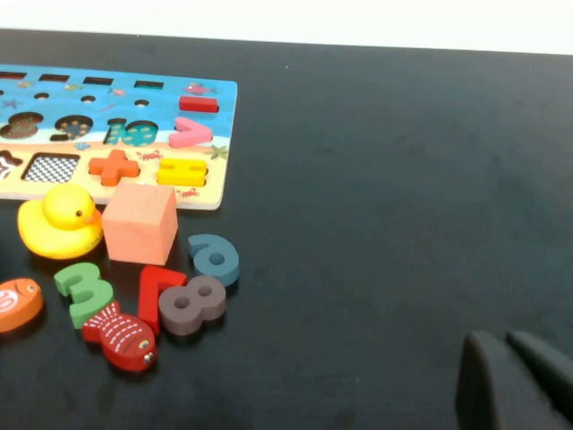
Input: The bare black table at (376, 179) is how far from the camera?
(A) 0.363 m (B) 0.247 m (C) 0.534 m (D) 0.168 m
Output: A
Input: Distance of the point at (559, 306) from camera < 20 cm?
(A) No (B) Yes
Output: A
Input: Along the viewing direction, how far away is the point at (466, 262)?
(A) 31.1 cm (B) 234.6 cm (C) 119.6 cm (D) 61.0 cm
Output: A
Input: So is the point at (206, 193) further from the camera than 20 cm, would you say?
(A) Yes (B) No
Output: A
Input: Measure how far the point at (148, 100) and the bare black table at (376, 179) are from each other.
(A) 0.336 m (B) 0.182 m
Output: B
